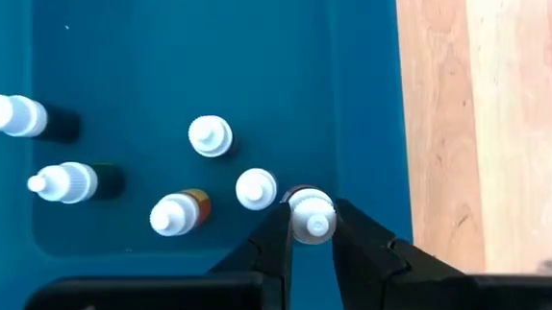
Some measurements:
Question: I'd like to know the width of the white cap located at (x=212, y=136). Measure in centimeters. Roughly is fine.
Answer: 2 cm.

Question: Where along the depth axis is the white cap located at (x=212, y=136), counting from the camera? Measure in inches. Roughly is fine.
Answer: 6 in.

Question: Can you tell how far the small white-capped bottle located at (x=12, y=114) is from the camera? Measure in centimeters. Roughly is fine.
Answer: 13 cm.

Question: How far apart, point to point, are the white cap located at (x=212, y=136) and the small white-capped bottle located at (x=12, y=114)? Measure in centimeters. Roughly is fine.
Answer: 9 cm.

